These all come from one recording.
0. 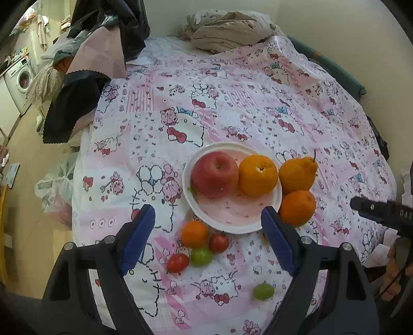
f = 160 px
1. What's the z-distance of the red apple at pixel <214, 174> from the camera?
25.5 cm
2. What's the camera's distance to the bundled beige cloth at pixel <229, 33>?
63.5 cm
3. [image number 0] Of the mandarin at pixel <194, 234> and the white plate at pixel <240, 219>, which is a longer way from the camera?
the white plate
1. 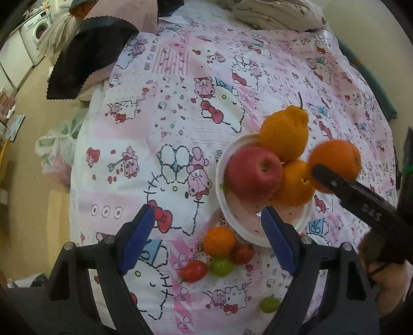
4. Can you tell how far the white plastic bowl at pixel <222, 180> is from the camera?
23.3 cm
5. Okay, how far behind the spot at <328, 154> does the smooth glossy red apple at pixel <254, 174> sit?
5.4 cm
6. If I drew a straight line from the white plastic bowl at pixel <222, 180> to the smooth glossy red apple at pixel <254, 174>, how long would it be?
5.2 cm
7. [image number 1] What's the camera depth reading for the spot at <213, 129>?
28.0 cm
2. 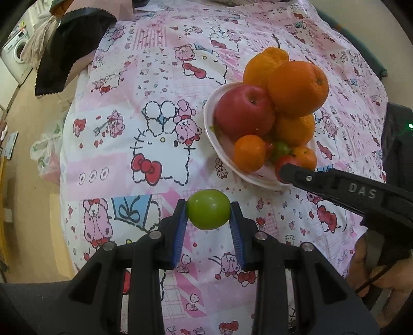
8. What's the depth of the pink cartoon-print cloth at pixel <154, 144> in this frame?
20.4 cm
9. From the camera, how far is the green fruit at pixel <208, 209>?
11.4 cm
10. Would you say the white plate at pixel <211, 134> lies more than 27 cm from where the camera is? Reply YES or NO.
NO
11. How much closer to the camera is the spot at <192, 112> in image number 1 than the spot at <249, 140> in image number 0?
10.6 cm
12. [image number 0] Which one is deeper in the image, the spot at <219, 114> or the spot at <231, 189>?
the spot at <219, 114>
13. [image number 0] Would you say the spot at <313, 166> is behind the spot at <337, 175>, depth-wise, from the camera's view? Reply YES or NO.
NO
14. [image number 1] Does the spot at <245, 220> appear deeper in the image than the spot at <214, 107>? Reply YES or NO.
NO
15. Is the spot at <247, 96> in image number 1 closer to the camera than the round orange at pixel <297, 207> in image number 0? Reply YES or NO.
NO
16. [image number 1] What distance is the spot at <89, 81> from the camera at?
24.8 cm
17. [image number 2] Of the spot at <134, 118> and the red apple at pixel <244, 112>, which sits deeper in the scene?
the spot at <134, 118>
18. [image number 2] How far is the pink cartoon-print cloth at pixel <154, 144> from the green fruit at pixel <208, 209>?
13.0 cm
